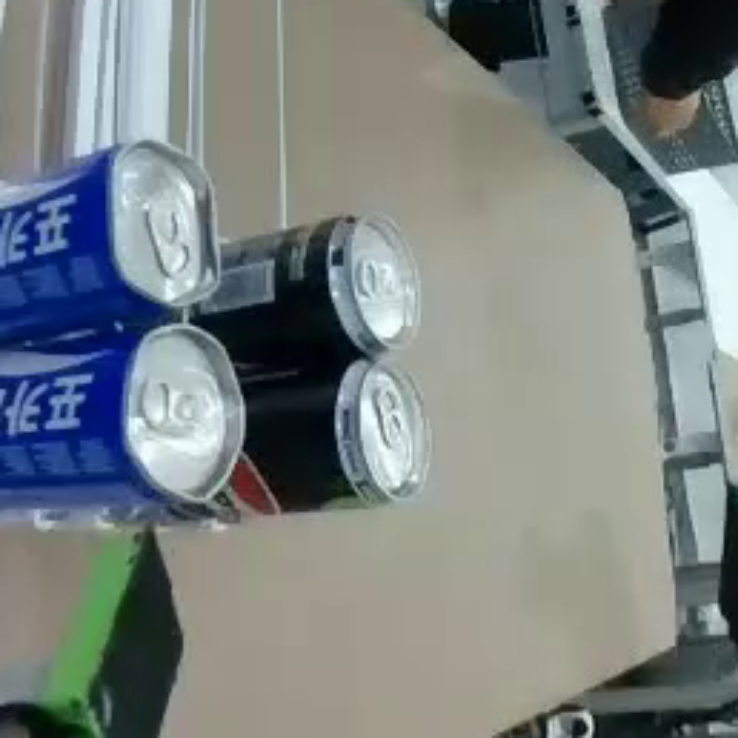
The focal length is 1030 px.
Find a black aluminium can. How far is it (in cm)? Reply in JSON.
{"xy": [333, 439], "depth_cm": 35.5}
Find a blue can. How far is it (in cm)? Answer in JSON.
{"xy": [92, 247], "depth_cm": 27.4}
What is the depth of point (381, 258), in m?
0.400
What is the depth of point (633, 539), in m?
1.113
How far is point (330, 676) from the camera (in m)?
0.554
